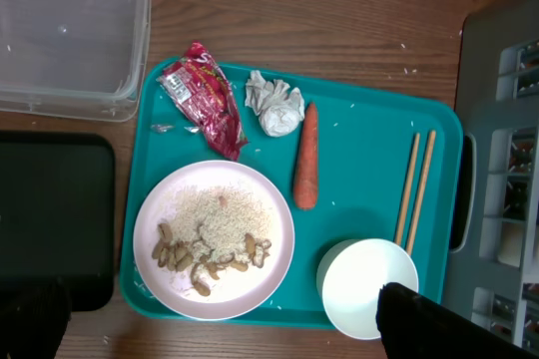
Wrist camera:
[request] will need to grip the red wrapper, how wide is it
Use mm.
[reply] Looks like 59 mm.
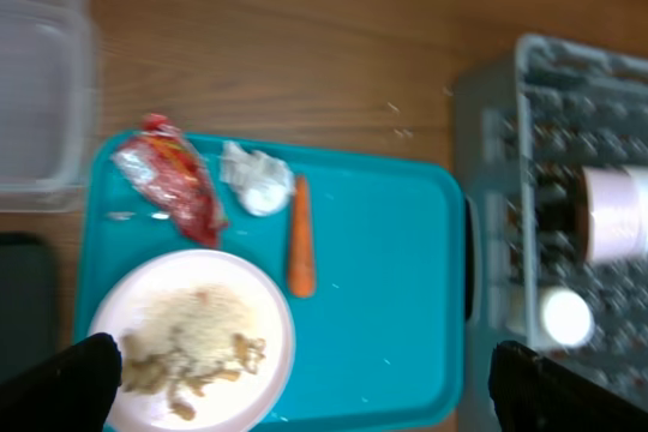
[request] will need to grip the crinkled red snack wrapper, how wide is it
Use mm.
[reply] Looks like 58 mm.
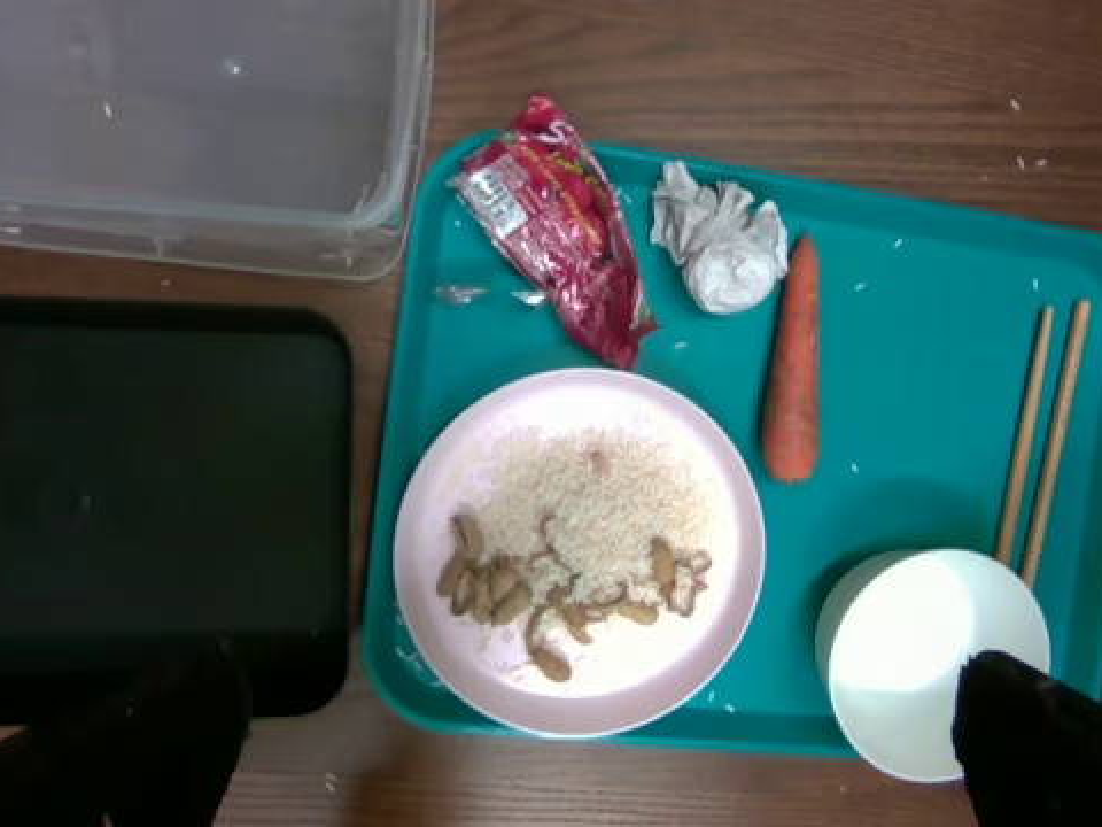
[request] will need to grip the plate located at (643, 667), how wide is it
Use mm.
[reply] Looks like 186 mm.
